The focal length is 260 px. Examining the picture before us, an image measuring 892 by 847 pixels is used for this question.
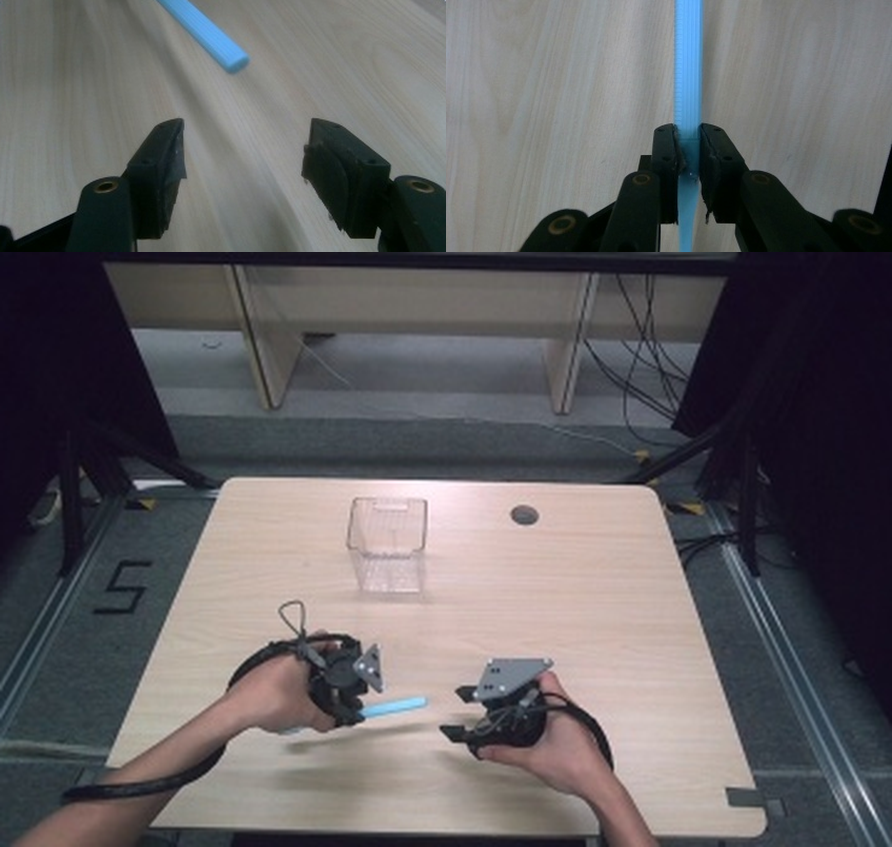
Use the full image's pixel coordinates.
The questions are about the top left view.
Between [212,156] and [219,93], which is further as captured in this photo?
[219,93]

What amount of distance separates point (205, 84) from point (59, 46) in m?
0.11

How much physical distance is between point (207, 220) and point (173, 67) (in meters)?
0.10

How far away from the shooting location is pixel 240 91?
6.40 inches

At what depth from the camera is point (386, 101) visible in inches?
6.23

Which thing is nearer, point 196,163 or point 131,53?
point 196,163

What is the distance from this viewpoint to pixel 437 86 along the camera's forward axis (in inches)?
6.46

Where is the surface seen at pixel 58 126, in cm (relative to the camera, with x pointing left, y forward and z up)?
(9.5, 15.1, 0.0)

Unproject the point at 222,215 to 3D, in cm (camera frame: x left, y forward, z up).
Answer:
(0.0, 12.5, -4.2)

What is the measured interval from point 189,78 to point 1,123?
113mm

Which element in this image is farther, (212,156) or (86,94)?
(86,94)

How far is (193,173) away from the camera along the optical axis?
0.445ft

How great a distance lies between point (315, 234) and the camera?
0.12m

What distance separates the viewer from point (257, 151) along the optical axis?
142 mm

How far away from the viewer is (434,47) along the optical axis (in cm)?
18.2

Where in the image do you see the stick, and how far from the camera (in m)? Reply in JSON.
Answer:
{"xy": [205, 29], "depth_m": 0.126}

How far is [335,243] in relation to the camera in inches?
4.65

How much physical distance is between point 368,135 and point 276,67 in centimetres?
6.9
